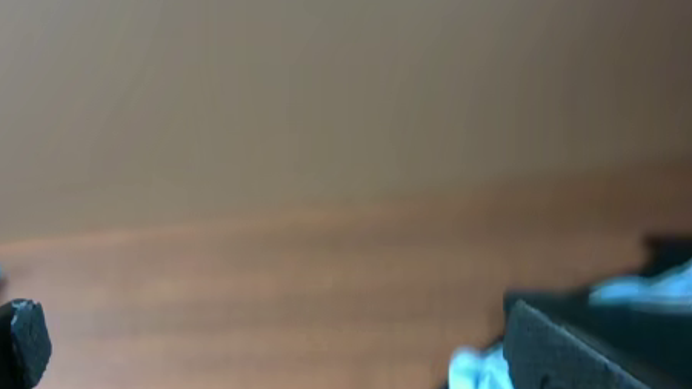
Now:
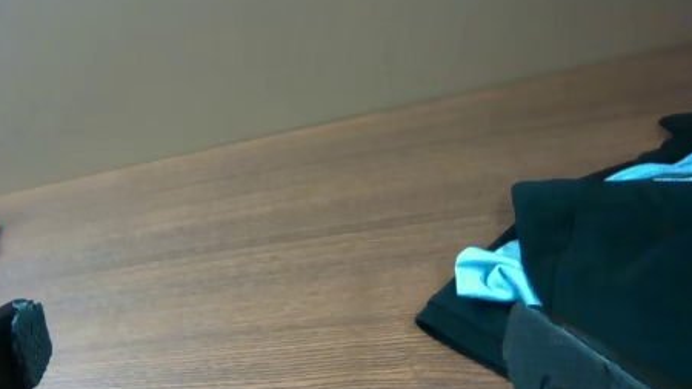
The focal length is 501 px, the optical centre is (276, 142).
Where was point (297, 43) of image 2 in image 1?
[309, 129]
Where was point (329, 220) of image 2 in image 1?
[331, 307]
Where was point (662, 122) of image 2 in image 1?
[644, 236]
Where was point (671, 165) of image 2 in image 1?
[649, 285]
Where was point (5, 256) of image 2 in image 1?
hidden
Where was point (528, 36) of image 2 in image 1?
[523, 140]
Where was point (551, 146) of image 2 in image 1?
[541, 253]
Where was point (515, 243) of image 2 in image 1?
[506, 353]
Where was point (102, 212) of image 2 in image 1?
[109, 275]
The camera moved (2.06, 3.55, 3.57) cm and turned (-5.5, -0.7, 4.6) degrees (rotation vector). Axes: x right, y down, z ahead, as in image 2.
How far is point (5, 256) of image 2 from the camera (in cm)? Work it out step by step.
In image 1: hidden, so can't triangulate
Estimated depth ≈ 57.0 cm
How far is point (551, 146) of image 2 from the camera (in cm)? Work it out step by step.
In image 1: (541, 253)
Lens distortion: small
Corrected for the turn = (541, 253) rotated by (5.5, 0.7, -4.6) degrees = (551, 183)
Disparity in y = 183 − 146 = 37 px
Pixels from centre = 183 − 142 = 41 px
Depth = (focal length × move down − pixels from centre × move ahead) / disparity = (501 × 3.55 − 41 × 3.57) / 37 = (1778.55 − 146.37) / 37 = 1632.18 / 37 = 44.1 cm
